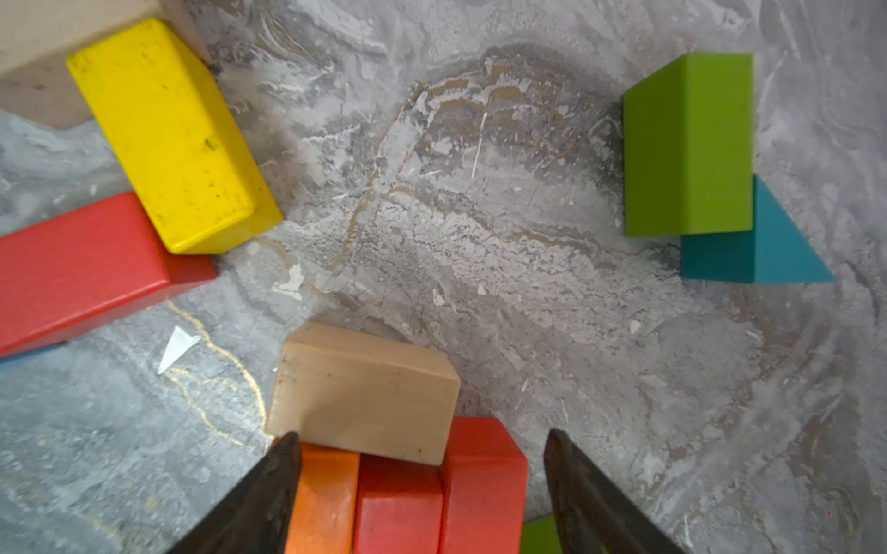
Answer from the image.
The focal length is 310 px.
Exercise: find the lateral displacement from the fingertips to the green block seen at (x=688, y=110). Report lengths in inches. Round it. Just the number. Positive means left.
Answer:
-4
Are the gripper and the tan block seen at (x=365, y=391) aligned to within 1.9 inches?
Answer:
Yes
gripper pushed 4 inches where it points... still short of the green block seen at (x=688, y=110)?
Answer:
No
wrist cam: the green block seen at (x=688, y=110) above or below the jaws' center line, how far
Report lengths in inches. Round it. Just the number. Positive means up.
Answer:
+3
